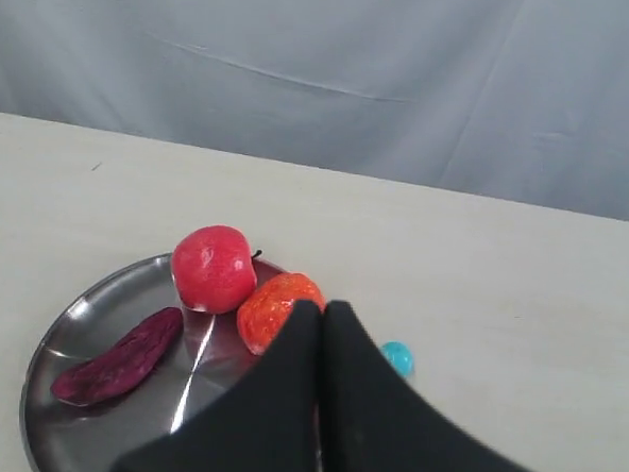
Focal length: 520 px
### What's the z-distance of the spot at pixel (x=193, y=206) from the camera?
621 millimeters

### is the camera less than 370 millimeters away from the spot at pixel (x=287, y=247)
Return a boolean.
False

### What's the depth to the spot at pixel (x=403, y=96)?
976 millimeters

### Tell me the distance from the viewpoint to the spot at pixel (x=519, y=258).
597 millimeters

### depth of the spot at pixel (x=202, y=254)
472 millimeters

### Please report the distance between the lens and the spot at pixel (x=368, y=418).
72 millimeters

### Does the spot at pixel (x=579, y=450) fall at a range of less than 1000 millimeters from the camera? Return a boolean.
True

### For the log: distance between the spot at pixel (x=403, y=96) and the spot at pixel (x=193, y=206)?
524 millimeters

